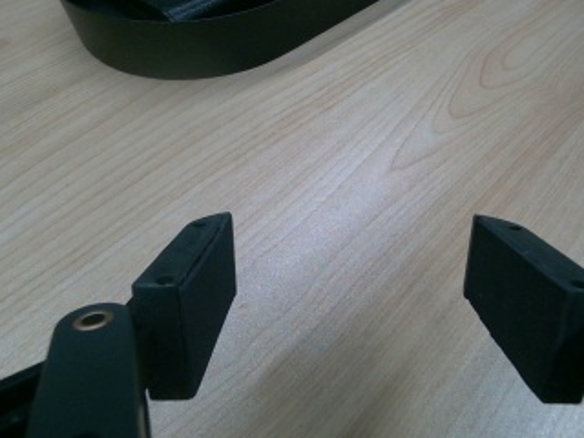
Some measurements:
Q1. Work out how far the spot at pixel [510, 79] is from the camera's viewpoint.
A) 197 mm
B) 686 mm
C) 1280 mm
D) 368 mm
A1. A

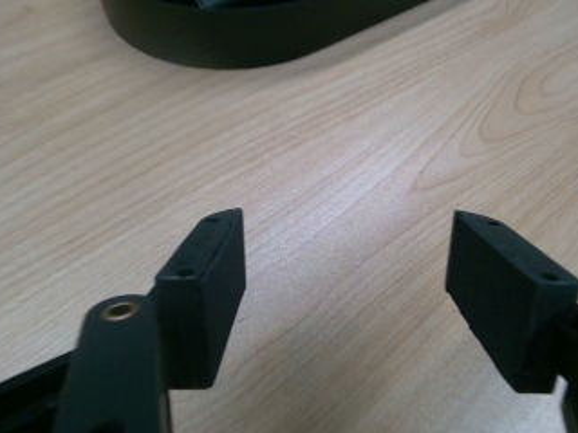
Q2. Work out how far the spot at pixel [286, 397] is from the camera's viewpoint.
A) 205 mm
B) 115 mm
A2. B

